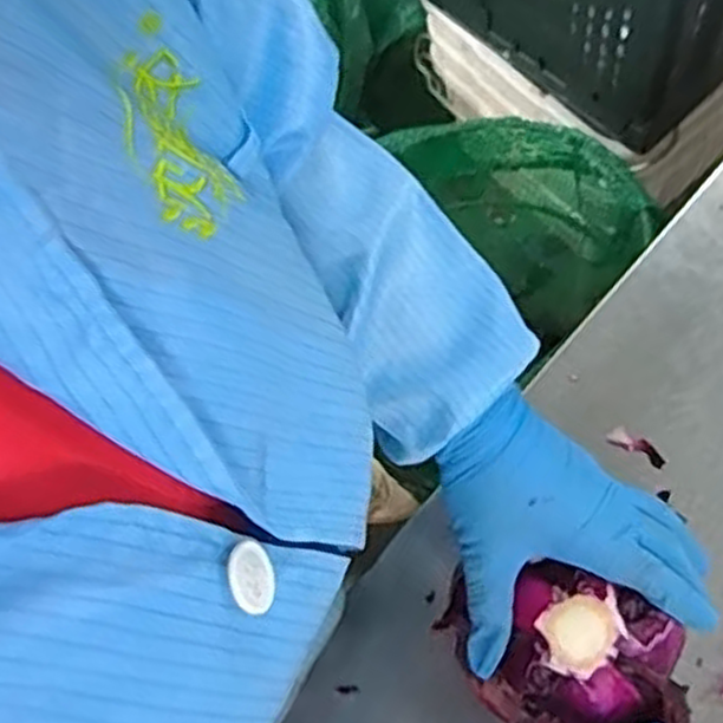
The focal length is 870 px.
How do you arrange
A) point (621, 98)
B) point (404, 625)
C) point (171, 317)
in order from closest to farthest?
point (171, 317), point (404, 625), point (621, 98)

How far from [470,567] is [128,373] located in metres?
0.281

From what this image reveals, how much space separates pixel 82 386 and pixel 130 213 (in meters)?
0.050

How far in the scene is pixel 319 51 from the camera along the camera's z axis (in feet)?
1.349

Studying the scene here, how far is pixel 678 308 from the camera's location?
648 mm

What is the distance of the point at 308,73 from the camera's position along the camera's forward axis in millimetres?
407

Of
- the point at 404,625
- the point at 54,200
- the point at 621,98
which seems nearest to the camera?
the point at 54,200

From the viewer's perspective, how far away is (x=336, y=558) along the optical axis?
11.34 inches

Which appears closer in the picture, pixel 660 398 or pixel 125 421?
pixel 125 421

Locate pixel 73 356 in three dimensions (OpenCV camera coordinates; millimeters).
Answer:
(-68, -2, 216)

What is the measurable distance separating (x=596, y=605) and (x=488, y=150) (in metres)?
0.572

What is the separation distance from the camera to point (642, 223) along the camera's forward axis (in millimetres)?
812

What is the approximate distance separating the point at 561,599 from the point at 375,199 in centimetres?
22.9

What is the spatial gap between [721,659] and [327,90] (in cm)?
43.4

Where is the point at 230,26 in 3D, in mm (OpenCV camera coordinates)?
(-59, -152, 387)

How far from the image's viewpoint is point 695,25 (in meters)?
0.944

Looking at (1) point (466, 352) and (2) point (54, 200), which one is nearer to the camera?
(2) point (54, 200)

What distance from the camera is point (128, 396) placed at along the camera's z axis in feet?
0.738

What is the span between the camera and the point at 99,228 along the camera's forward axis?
0.754 feet

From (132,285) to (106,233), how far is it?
0.016 meters

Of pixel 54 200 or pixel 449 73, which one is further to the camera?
pixel 449 73

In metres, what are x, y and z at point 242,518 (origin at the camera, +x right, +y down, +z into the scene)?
(-0.033, 0.044, 0.262)

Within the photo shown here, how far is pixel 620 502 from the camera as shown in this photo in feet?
1.544
